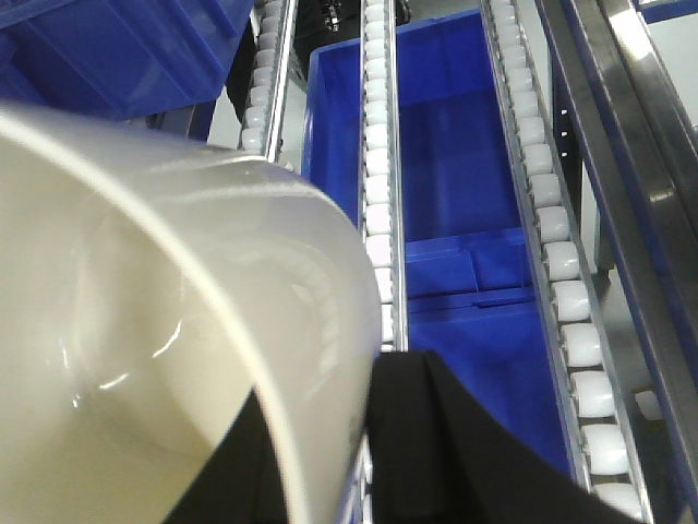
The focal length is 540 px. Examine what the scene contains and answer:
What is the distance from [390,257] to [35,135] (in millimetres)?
415

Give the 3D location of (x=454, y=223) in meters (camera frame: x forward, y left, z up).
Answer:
(0.877, -0.169, 0.036)

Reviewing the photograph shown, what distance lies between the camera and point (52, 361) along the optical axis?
15.6 centimetres

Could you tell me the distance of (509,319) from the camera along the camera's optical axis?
0.79 meters

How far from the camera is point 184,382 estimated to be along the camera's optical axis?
0.17 m

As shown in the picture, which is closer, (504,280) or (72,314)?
(72,314)

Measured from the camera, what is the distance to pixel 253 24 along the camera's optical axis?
2.472 ft

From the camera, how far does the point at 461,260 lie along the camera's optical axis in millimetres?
740

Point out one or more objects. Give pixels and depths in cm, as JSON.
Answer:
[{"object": "white bin", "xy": [164, 328], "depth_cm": 16.8}]

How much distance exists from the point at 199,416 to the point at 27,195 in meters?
0.08

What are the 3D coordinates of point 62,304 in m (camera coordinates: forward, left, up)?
(0.158, 0.084, -0.017)

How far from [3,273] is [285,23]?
0.67 metres

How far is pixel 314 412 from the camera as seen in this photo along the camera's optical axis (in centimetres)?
7.9

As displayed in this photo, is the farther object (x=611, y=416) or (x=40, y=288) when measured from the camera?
(x=611, y=416)

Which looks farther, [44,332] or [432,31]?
[432,31]

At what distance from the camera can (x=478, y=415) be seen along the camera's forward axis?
0.276ft

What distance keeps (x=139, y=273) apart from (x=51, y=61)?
0.52 metres

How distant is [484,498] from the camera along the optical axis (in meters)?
0.07
